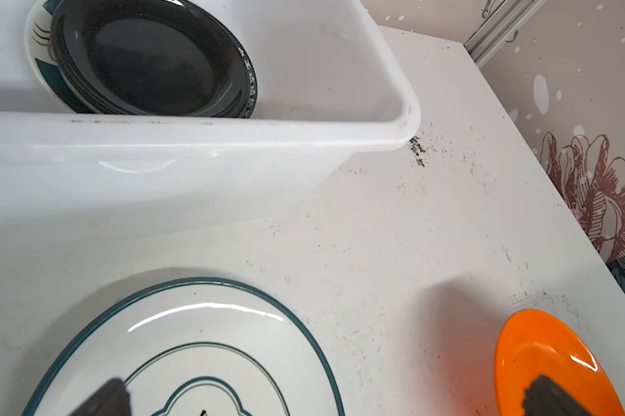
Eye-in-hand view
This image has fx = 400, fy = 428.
Measuring sideways from the plastic bin at <190, 128>, which edge of the frame, right or left, could a ruler reach in the shortest distance?
[A] right
[B] left
Answer: B
To set a cup down as far from the black plate at <147, 50> as possible, which side of the image should it go on, left or right?
[A] right
[B] left
Answer: A
To get the plastic bin at <190, 128> out of the picture by the longest sideways route, do I slide it right or left?
[A] right
[B] left
Answer: A
